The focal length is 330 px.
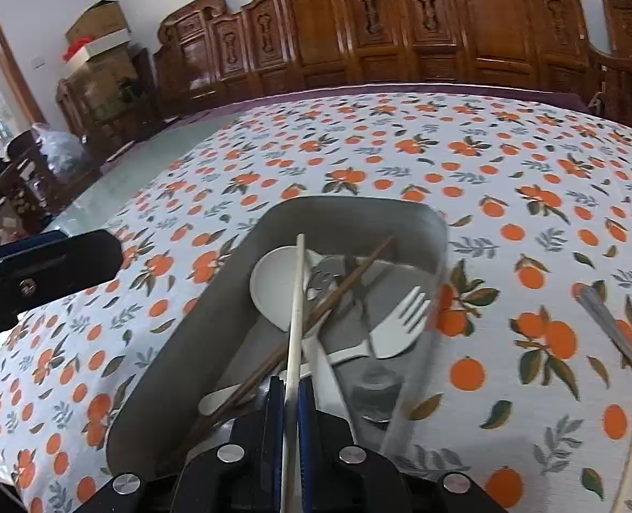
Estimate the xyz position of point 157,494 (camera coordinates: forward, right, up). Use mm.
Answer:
(59, -38, -57)

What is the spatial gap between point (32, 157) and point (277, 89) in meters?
1.098

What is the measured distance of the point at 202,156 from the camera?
0.558m

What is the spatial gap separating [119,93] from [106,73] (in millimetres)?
181

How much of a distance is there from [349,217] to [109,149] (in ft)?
5.919

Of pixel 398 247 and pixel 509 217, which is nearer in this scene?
pixel 398 247

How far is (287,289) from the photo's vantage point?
21.2cm

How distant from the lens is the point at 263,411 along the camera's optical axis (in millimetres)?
94

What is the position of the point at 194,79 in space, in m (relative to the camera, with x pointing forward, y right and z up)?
(1.561, -0.633, 0.999)

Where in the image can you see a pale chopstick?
(295, 321)

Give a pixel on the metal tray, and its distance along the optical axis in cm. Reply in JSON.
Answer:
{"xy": [195, 331], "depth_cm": 17.4}

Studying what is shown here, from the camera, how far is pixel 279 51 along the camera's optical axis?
1.277m

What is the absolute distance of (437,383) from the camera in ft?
0.534

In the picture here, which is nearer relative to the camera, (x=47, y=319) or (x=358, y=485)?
(x=358, y=485)

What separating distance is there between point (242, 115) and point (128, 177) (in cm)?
29.7

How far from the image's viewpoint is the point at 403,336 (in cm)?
17.8

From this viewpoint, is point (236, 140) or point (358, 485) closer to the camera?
point (358, 485)

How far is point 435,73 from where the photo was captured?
3.409 feet

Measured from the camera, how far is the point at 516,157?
0.326 meters
